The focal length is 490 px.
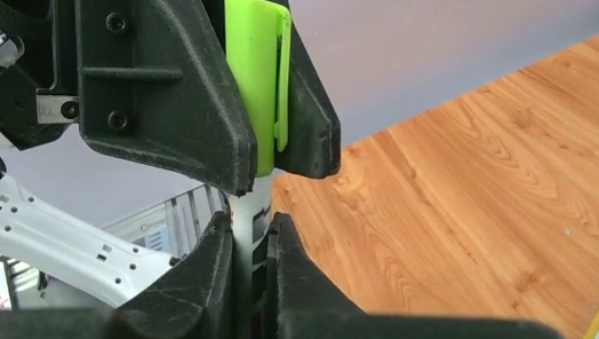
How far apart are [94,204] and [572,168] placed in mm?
672

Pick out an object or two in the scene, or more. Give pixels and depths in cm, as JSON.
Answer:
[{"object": "marker", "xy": [254, 220], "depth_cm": 11.2}]

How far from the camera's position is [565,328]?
0.481m

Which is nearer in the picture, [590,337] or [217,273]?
[217,273]

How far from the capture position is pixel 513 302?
51.3 cm

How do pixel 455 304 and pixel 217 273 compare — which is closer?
pixel 217 273

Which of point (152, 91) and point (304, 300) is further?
point (152, 91)

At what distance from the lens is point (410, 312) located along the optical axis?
537mm

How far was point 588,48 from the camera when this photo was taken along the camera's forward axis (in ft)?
2.508

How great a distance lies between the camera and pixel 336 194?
0.697 m

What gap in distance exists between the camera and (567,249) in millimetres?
538

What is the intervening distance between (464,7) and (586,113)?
0.748ft

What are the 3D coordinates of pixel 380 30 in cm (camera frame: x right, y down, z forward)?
(11.7, -20.3, 72.1)

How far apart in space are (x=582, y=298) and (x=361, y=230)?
249 millimetres

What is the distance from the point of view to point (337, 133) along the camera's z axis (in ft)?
0.349

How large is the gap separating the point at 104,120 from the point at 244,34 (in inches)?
2.60

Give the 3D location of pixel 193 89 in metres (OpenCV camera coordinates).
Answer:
(-0.024, -0.018, 0.112)

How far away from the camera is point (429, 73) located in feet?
2.593
